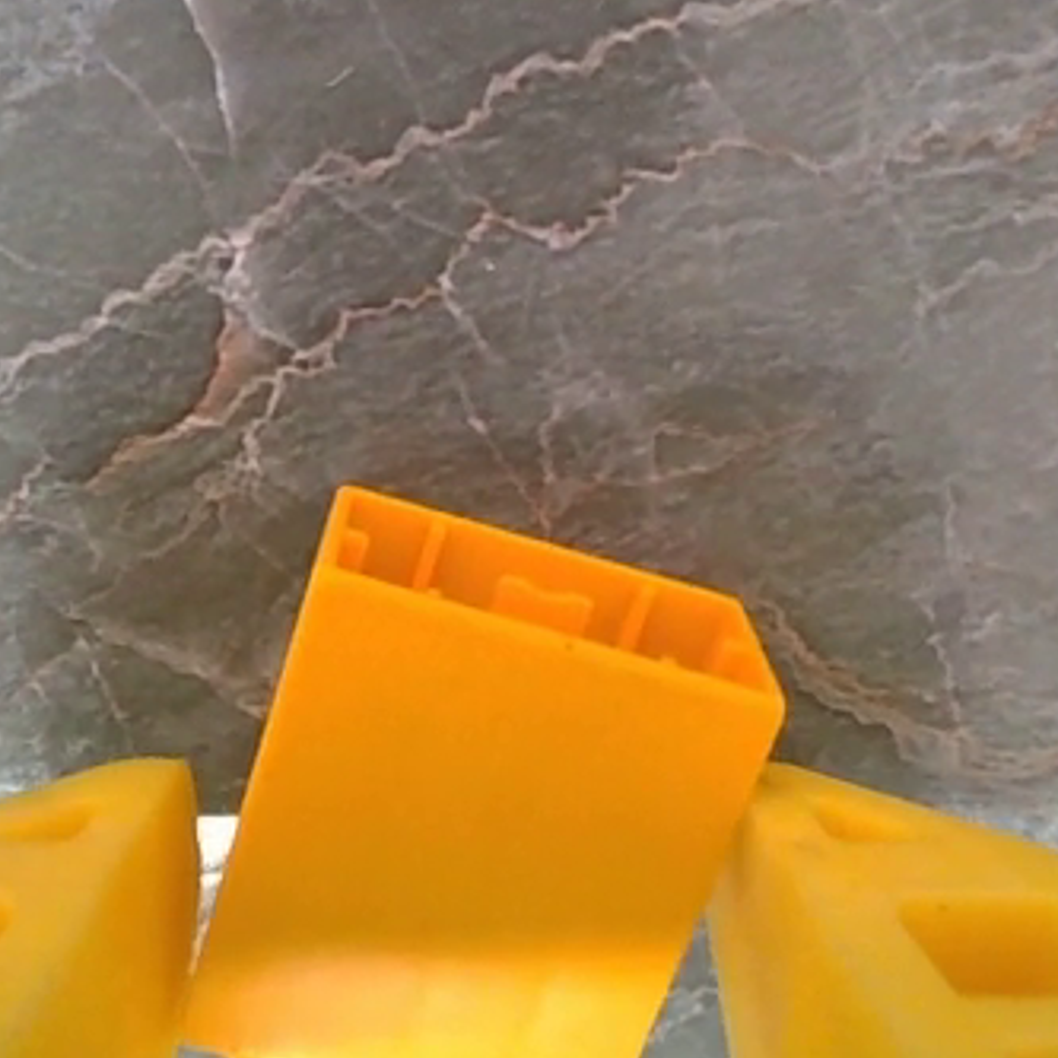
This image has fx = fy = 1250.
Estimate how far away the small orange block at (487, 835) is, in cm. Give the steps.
True size ≈ 3.0 cm
Endpoints: (254, 768), (702, 898)
Size in the image = sqrt((702 - 254)^2 + (898 - 768)^2) = 466 px
Distance = focal length * true size / size in the image = 1250 * 3.0 / 466 = 8.0 cm
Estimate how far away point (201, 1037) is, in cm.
8.6
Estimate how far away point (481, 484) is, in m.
0.092
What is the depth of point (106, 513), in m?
0.093
